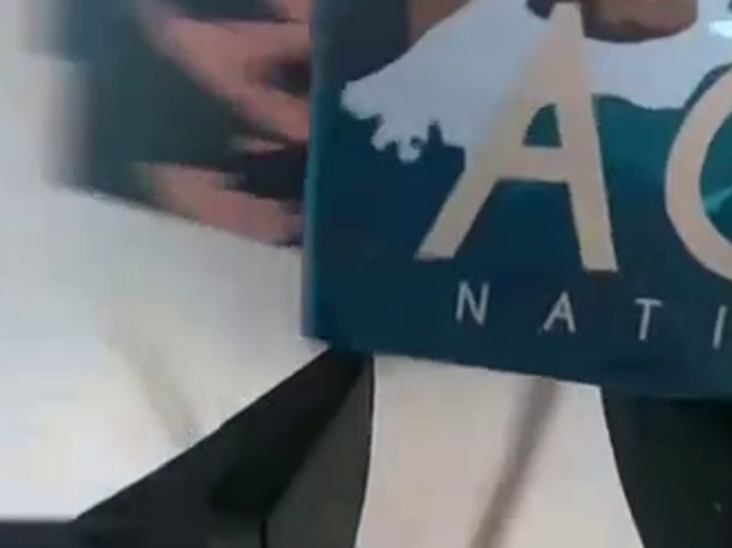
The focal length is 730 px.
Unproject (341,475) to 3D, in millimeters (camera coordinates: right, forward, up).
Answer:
(-2, 82, -22)

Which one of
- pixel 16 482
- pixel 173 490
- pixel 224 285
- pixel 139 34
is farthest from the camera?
pixel 16 482

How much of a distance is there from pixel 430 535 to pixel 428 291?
6.4cm

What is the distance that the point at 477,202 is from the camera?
0.245 feet

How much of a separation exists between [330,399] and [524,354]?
0.072 feet

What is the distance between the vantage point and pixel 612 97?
0.069 meters

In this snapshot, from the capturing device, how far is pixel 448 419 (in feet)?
0.371

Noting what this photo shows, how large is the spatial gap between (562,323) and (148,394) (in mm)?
73

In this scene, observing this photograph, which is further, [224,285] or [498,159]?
[224,285]

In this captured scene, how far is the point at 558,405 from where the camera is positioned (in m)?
0.111

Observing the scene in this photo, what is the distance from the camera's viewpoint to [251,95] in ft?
0.292

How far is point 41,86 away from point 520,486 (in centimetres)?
9.1

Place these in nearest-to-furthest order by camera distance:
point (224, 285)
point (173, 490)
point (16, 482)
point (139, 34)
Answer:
point (173, 490), point (139, 34), point (224, 285), point (16, 482)

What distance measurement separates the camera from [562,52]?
69 millimetres

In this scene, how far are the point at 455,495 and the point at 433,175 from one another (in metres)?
0.066

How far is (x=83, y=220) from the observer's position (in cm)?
10.6

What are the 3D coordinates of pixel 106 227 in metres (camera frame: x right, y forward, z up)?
(-0.036, 0.106, 0.007)

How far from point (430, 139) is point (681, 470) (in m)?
0.046

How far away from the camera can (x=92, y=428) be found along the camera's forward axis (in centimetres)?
12.7

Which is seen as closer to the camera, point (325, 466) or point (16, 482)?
point (325, 466)

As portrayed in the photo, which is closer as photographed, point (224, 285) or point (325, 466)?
point (325, 466)

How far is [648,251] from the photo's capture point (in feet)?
0.239

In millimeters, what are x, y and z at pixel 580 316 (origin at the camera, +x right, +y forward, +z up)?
(23, 76, -4)
